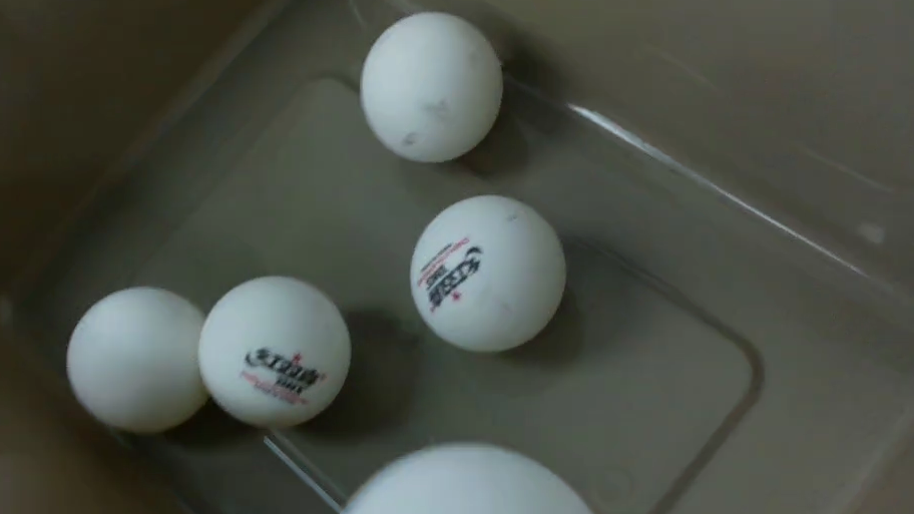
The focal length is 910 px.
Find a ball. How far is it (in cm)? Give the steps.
Pixel: (432, 66)
Edge pixels: (360, 87), (502, 87)
Apparent size = 502 − 360 = 142 px
Actual size ≈ 4.0 cm
Depth = focal length × actual size / apparent size = 910 × 4.0 / 142 = 25.6 cm
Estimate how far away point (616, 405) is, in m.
0.237
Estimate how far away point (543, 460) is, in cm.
23.6
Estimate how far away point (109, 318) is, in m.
0.243
